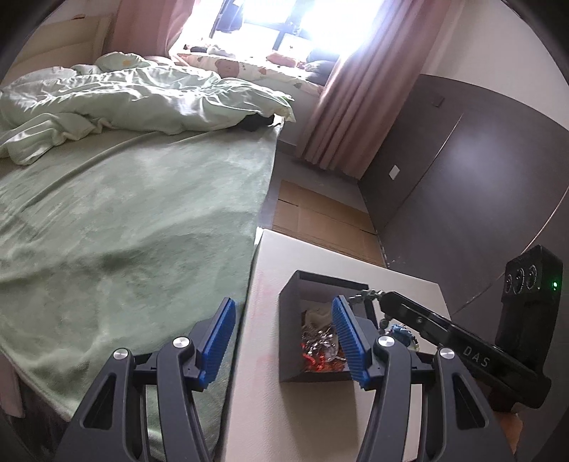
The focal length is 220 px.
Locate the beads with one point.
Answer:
(366, 294)

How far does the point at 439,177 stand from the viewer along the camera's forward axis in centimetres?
89.9

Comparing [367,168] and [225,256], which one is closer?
[225,256]

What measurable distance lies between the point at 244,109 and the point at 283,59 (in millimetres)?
1758

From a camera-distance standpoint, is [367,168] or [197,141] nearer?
[197,141]

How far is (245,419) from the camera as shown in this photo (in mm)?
163

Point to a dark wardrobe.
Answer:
(480, 171)

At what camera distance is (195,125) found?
0.507 metres

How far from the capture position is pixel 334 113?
135.2 centimetres

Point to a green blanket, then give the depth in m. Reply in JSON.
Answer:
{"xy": [125, 220], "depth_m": 0.260}

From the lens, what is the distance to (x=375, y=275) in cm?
38.5

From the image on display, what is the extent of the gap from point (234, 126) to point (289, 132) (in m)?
1.135

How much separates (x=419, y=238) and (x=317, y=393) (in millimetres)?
1032

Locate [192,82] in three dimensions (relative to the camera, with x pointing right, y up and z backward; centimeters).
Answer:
(-45.3, 79.7, -79.0)

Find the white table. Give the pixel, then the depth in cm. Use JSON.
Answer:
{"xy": [270, 409], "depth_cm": 17.9}

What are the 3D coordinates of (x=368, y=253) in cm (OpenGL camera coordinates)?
(49.3, -5.8, -120.6)

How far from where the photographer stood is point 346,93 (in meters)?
1.231

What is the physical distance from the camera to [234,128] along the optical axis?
62.1 centimetres

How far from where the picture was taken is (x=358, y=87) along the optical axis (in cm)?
118.2

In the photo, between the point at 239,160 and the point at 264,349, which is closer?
the point at 264,349

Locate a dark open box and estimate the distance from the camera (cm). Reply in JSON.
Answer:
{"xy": [290, 322], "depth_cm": 22.2}

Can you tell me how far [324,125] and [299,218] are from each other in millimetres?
790
